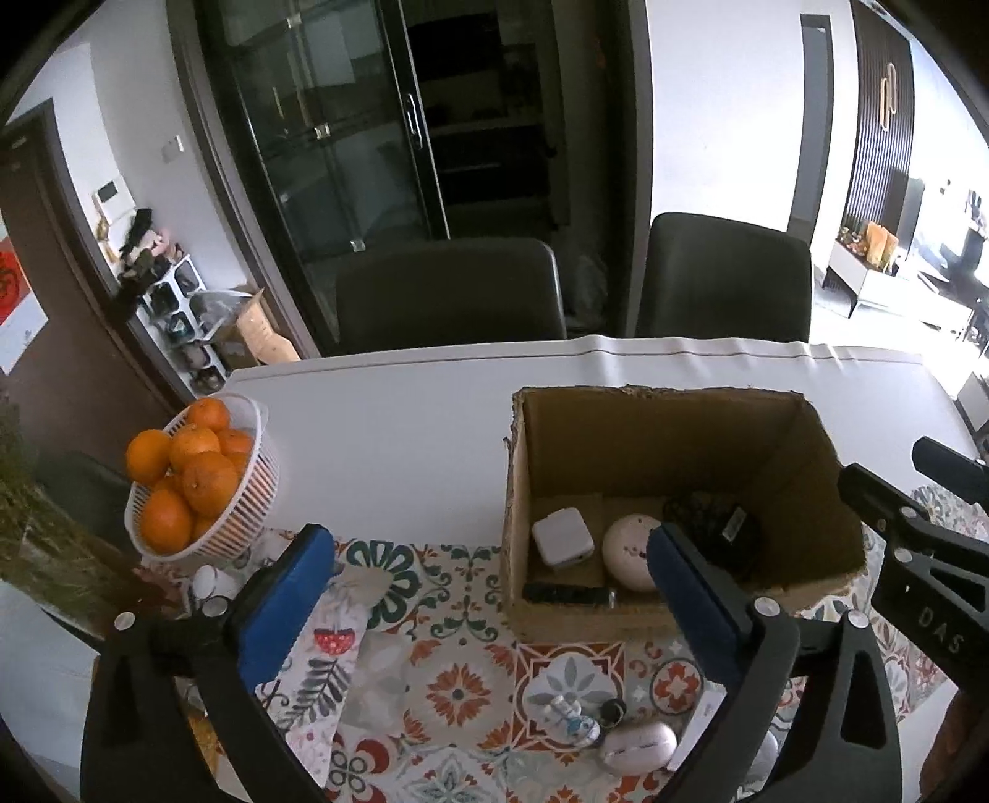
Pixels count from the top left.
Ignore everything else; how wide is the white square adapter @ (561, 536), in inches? Approximately 1.8 in
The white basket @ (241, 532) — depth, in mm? Approximately 347 mm
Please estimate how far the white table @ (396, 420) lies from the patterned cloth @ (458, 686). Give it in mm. Approximately 316 mm
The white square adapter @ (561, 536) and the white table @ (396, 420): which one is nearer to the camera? The white square adapter
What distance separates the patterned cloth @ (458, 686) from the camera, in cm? Approximately 26.4 cm
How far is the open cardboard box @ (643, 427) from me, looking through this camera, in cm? Approximately 26.9 cm
